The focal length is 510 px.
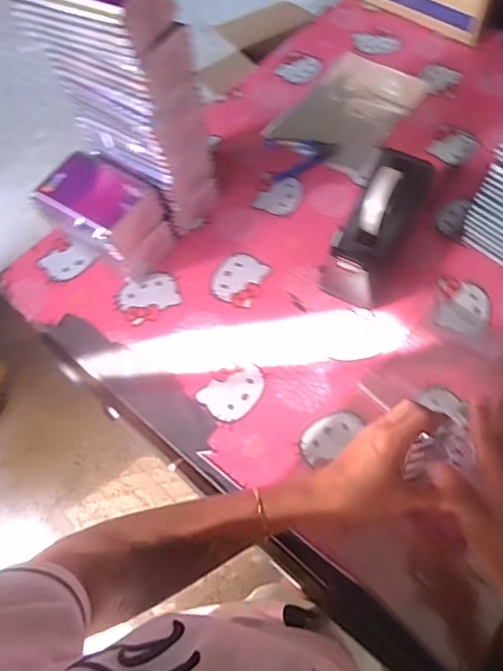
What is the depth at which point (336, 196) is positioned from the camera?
2.415 ft

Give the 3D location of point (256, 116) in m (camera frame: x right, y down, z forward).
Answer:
(0.009, -0.376, 0.836)

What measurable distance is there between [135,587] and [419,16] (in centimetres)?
100.5

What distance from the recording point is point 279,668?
11.55 inches

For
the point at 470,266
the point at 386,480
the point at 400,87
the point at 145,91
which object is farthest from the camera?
the point at 400,87

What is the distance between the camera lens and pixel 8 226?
2044 millimetres

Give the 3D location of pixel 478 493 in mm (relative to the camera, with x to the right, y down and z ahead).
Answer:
(168, 115, 370)

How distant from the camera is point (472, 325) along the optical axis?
0.633m

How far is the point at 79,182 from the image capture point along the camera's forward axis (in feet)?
2.191

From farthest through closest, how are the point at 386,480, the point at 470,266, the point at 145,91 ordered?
1. the point at 470,266
2. the point at 145,91
3. the point at 386,480

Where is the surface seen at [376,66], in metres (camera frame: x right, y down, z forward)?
(0.221, -0.476, 0.830)

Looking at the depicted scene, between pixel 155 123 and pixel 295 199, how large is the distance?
25.6 cm

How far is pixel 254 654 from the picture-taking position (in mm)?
288

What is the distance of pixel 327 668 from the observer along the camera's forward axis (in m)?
0.310

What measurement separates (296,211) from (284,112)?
220mm

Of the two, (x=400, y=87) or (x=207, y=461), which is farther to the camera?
(x=400, y=87)

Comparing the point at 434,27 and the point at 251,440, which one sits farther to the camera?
the point at 434,27

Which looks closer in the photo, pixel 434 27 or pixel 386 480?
pixel 386 480

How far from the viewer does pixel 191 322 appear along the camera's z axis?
682 mm

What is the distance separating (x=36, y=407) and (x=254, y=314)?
1.157 m

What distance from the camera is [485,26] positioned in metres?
0.838

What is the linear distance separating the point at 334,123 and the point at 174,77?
1.140ft

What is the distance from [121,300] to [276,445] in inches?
11.41
